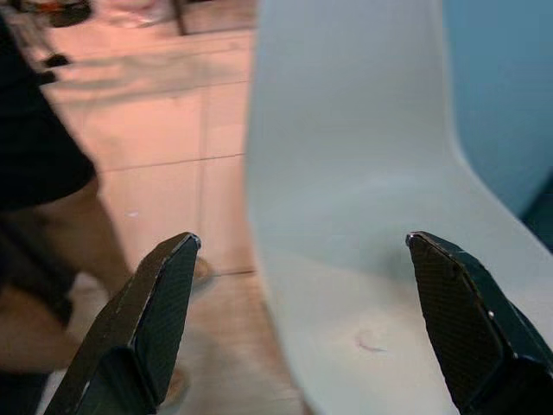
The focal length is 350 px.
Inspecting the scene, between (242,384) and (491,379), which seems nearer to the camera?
(491,379)

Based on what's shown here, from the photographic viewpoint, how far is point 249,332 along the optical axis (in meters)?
0.884

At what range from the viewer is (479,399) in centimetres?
7.3

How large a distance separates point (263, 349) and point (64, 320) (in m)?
0.468

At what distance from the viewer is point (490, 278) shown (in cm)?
7.9

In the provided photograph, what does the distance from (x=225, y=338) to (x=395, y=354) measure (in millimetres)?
543

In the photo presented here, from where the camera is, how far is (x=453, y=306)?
0.273ft

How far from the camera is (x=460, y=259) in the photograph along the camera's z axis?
85mm

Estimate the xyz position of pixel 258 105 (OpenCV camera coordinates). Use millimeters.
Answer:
(-31, -142, 498)

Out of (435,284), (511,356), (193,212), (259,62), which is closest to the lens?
(511,356)

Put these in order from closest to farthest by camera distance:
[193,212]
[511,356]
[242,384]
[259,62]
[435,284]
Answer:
[511,356] < [435,284] < [259,62] < [242,384] < [193,212]

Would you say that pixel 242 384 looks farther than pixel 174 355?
Yes

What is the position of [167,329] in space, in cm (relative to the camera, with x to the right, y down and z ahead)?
(-2.6, 2.9, 8.1)

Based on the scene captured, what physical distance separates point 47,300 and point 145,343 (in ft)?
2.809

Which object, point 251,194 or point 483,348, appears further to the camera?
point 251,194

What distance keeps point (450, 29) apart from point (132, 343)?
1.958ft

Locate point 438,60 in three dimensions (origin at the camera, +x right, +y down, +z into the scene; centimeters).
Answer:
(23.2, -21.4, 51.7)

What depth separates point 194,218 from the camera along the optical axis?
3.757 ft

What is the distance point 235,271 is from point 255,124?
0.576m

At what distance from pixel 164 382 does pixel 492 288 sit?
0.076 metres

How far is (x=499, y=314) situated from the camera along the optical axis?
0.071m

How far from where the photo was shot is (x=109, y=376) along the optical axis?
0.212ft

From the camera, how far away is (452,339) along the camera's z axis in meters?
0.083
